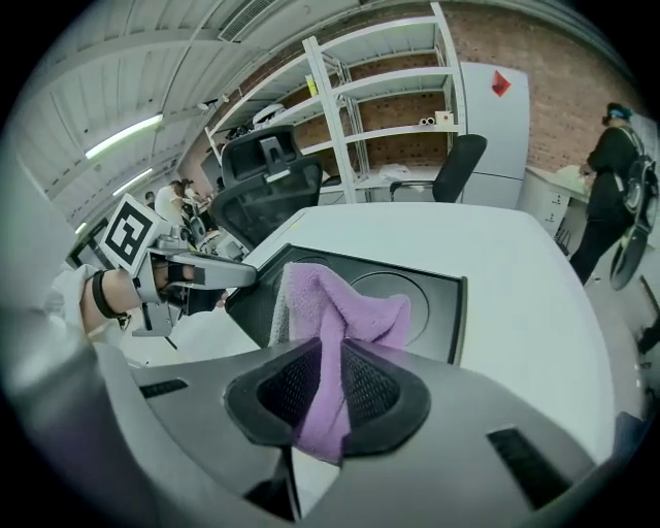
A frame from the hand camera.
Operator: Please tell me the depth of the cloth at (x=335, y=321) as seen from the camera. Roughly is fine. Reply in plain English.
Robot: Depth: 11 centimeters.
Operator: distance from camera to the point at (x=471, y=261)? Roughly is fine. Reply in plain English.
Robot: Estimated at 23 centimeters.
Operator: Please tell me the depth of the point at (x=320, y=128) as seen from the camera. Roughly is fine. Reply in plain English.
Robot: Its depth is about 168 centimeters.
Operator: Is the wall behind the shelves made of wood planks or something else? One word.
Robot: Brick
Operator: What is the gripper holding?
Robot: The gripper is holding a purple cloth.
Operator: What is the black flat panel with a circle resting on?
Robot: On the white table
